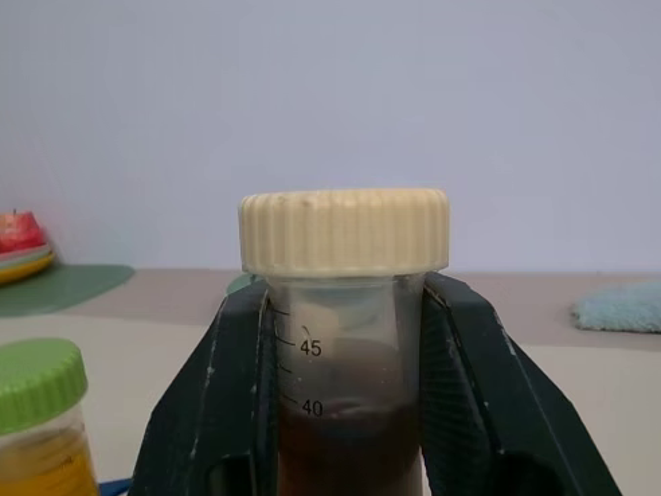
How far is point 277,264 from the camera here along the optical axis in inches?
3.14

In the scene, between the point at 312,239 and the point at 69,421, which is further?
the point at 69,421

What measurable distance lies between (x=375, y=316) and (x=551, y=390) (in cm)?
2.6

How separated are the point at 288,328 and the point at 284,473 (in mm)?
25

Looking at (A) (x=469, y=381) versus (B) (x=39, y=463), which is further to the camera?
(B) (x=39, y=463)

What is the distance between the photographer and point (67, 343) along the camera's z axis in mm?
138

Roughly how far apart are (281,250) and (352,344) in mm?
18

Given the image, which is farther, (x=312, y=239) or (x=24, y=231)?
(x=24, y=231)

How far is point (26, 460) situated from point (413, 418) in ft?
0.330

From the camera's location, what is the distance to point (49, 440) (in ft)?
0.420

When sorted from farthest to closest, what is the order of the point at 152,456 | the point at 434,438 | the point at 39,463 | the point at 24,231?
the point at 24,231 → the point at 39,463 → the point at 434,438 → the point at 152,456

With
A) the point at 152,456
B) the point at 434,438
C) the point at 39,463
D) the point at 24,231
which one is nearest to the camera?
the point at 152,456

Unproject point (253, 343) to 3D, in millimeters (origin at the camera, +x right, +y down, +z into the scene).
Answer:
(-11, 13, 72)

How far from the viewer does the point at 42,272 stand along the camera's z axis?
743 millimetres

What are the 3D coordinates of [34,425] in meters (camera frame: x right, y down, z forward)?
(-0.073, 0.044, 0.124)

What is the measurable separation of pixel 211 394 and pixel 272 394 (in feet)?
0.048

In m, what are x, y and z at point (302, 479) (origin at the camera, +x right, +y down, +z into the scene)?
(-0.004, 0.038, 0.086)

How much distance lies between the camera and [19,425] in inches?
4.82

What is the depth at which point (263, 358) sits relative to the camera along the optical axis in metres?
0.075

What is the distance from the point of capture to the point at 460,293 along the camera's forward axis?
86 millimetres

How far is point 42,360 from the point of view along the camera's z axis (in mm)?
129

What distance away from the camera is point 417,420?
3.52 inches
